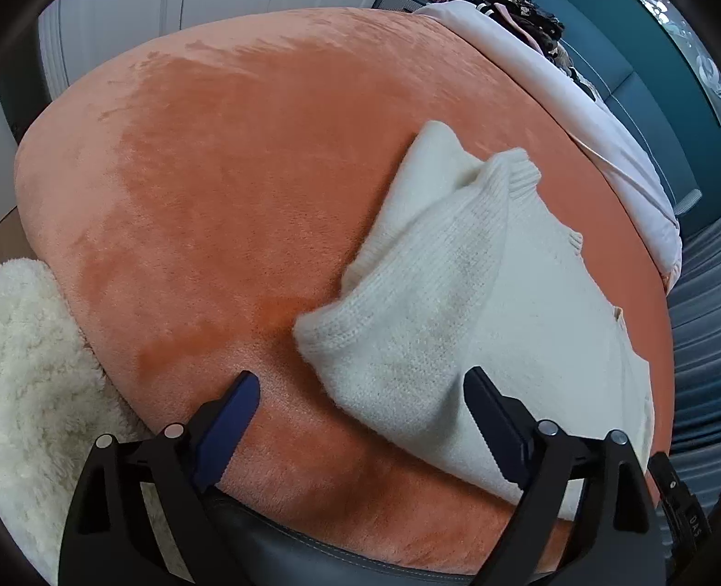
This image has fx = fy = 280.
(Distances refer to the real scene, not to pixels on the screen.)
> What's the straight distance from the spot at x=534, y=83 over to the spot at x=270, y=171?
Approximately 91.2 centimetres
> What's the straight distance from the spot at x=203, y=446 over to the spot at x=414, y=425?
Approximately 8.0 centimetres
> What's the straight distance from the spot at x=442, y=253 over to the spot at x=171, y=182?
Approximately 14.1 centimetres
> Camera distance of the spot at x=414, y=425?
Approximately 10.5 centimetres
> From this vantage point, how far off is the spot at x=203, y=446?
Approximately 6.2 centimetres
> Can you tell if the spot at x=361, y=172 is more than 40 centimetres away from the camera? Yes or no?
No
